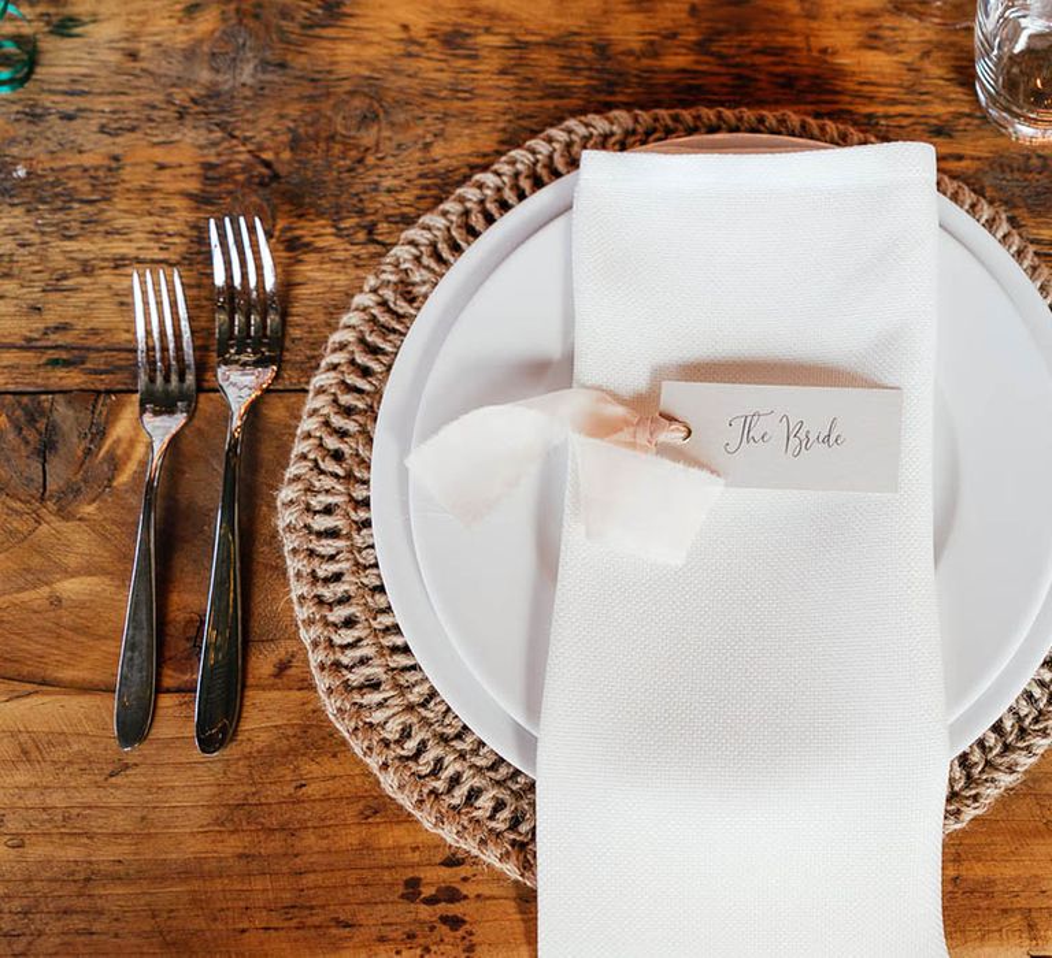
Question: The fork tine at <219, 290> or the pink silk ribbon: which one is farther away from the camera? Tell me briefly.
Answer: The fork tine, I'd say.

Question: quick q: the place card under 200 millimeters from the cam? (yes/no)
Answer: No

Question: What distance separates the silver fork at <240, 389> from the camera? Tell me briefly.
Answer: Around 574 millimeters.

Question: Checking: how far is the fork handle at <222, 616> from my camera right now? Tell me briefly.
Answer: About 551 millimeters from the camera.

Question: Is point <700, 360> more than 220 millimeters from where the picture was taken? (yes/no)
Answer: Yes

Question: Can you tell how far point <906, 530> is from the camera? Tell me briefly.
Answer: 489 millimeters.

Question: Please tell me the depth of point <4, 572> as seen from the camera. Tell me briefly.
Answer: 573 millimeters or so.

